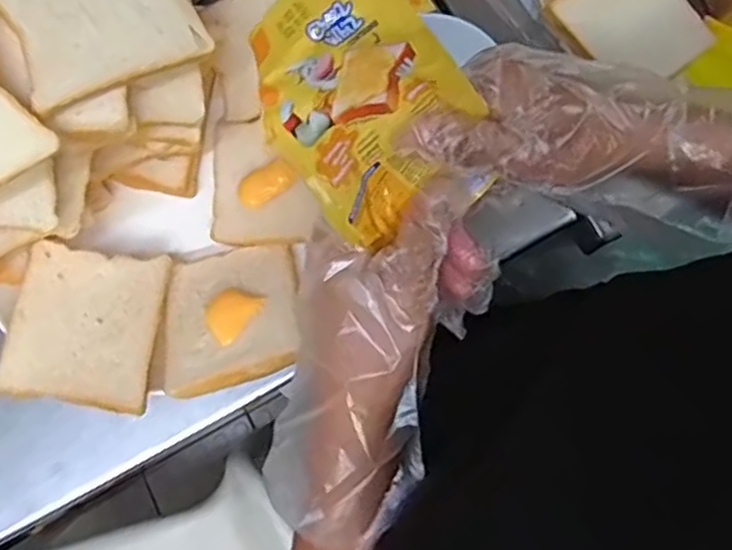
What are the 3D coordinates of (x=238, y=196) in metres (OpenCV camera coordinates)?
(-0.086, -0.054, 0.448)

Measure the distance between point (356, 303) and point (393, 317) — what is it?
0.056 ft

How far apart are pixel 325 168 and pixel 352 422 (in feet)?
0.364

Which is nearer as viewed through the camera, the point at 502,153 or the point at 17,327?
the point at 502,153

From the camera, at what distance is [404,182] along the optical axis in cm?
31.8

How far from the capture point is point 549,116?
0.961 ft

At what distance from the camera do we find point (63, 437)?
0.436m

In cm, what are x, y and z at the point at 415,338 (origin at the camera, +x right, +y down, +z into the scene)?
(2.1, 2.6, 30.7)

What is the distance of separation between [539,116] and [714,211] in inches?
3.79

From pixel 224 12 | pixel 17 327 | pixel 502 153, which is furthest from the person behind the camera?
pixel 224 12

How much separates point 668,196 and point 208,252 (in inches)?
11.07

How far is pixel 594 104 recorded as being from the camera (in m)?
0.302

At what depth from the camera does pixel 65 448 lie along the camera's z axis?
43.5cm

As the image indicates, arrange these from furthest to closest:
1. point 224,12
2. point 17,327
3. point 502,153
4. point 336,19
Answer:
point 224,12
point 17,327
point 502,153
point 336,19

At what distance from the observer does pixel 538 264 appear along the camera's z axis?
692 millimetres

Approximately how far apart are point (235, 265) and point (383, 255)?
0.532ft

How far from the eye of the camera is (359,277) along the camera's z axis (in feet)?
0.978

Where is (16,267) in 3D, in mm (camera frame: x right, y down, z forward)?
(-214, -5, 407)

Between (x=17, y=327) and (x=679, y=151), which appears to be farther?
(x=17, y=327)

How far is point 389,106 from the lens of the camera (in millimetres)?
295

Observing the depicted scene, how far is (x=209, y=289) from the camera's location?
17.00 inches

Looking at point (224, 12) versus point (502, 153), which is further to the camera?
point (224, 12)

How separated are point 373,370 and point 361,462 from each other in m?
0.040
